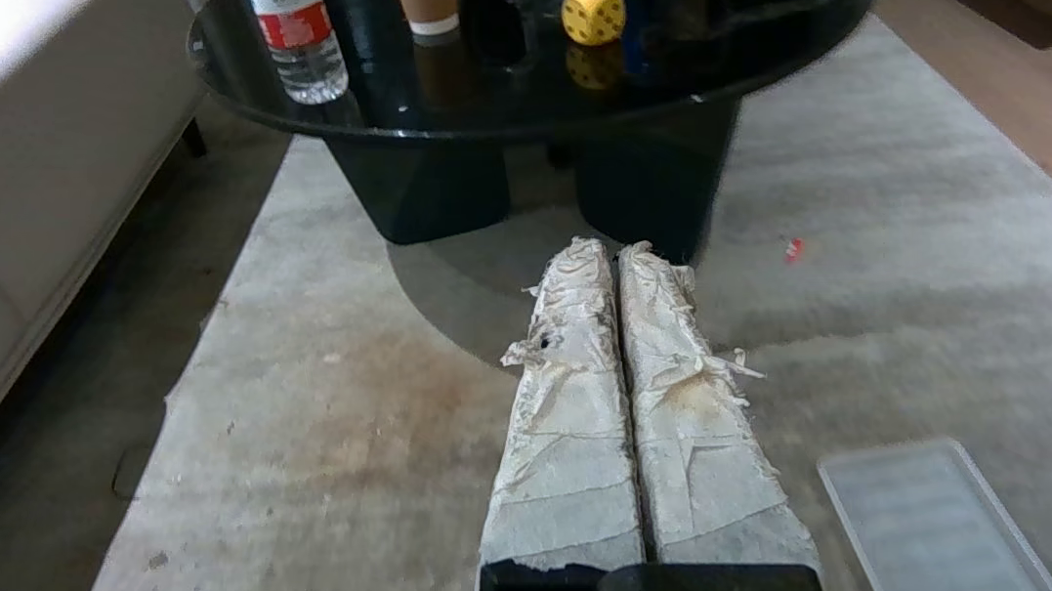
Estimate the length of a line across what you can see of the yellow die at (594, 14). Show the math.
True span ≈ 6.8 cm
Opposite edges: (562, 14), (624, 14)
Span in the image = 624 - 562 = 62 px
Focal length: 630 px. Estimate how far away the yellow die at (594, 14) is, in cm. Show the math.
Depth = focal length × true span / span in the image = 630 × 6.8 / 62 = 69.1 cm
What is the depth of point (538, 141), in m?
0.59
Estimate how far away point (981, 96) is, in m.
1.33
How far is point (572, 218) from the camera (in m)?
1.16
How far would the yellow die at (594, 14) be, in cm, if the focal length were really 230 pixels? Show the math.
Depth = focal length × true span / span in the image = 230 × 6.8 / 62 = 25.2 cm
